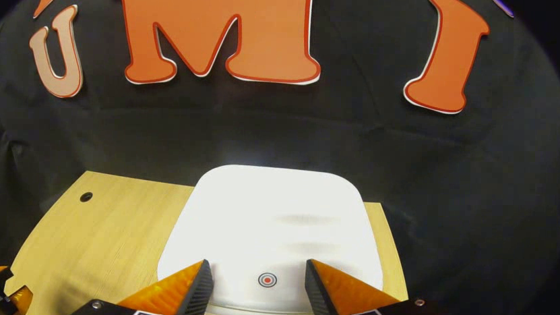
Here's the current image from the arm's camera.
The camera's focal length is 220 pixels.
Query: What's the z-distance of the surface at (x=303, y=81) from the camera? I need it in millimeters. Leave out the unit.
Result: 307
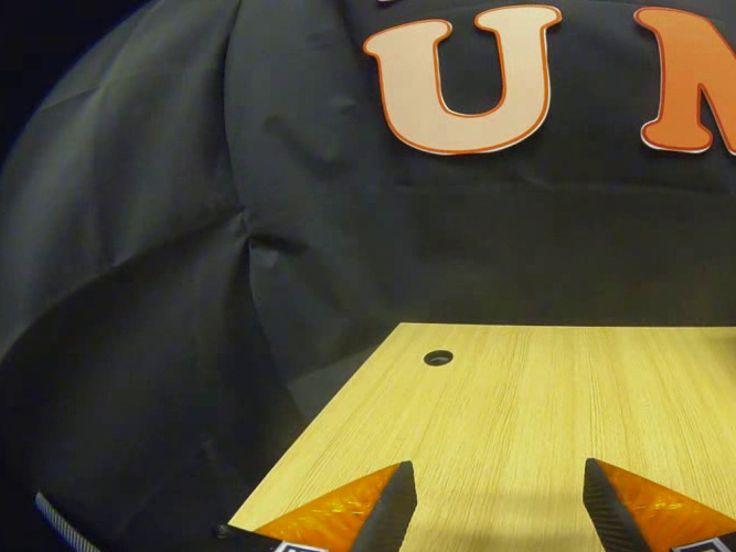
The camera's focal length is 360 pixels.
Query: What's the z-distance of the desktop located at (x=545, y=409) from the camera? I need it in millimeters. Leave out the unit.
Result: 348
